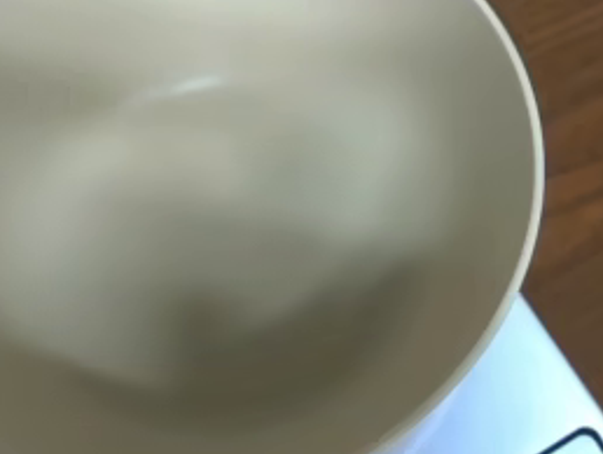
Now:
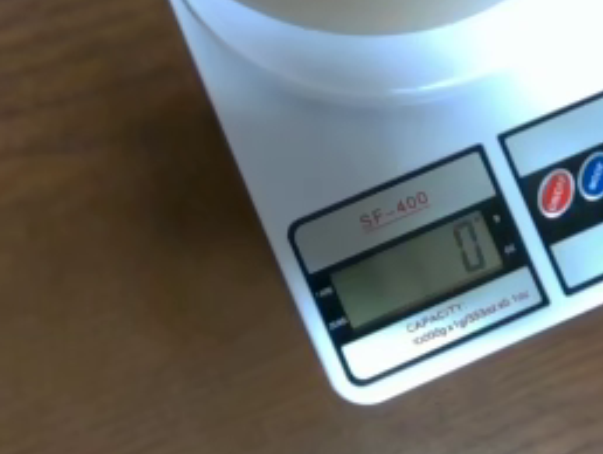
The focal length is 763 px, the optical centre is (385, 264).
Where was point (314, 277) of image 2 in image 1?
out of view
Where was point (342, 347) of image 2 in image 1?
out of view
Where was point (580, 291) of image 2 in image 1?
out of view
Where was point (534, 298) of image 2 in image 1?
out of view
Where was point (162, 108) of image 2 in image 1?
out of view
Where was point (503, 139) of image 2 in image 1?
out of view
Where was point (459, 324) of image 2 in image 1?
out of view
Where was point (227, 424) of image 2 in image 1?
out of view
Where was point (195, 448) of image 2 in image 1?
out of view
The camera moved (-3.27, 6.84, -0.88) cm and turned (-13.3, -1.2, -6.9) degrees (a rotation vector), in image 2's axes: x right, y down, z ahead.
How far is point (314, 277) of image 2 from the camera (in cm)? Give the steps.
In image 1: out of view, so can't triangulate
Estimated depth ~ 23.6 cm
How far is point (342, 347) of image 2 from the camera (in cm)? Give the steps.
In image 1: out of view, so can't triangulate
Estimated depth ~ 23.5 cm
